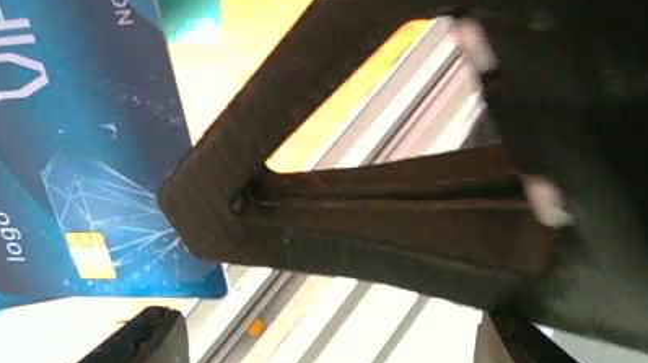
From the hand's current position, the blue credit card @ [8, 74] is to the left.
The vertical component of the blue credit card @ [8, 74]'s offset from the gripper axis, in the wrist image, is 1.2 in up.
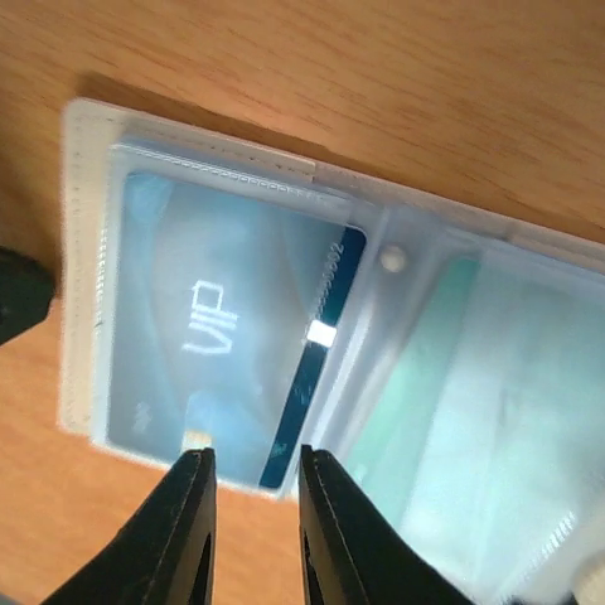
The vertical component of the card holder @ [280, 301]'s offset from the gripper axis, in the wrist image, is 0.9 in up.
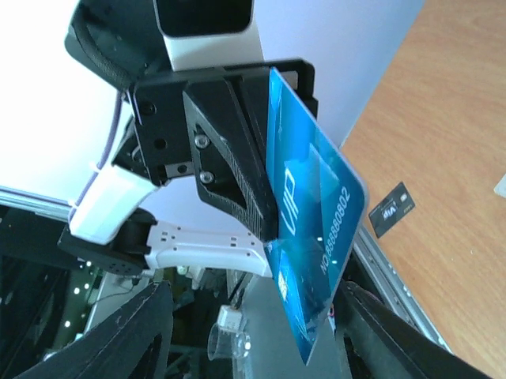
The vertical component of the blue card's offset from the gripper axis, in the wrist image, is 1.5 in up.
